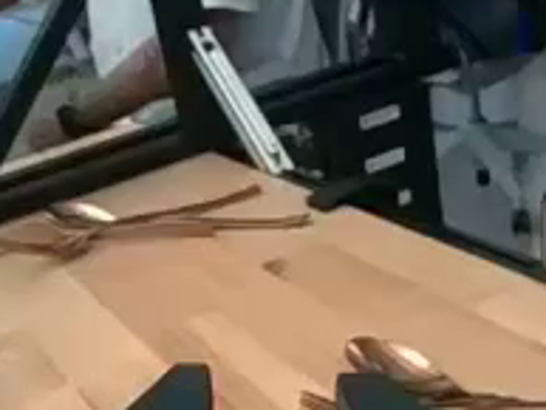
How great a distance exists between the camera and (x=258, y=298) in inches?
20.40

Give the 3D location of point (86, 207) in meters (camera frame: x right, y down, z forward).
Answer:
(-0.147, 0.003, 0.711)

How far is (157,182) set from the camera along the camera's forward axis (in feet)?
2.45

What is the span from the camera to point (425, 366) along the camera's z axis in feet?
1.36

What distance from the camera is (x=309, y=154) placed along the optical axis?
0.85m

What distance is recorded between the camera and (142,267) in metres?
0.59

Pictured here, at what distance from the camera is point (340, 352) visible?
1.470 feet

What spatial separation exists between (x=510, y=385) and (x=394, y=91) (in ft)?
1.70

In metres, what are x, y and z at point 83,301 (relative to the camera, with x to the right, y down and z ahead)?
(-0.117, 0.060, 0.556)

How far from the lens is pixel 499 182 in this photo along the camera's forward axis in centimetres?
280.5

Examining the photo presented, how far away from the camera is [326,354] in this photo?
44.8 cm

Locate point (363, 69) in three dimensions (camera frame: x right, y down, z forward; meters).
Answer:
(0.083, -0.126, 0.880)

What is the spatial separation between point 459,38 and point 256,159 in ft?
0.96

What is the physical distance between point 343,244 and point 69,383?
0.633 ft

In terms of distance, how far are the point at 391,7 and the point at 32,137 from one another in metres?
0.36

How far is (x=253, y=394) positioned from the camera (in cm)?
42.5
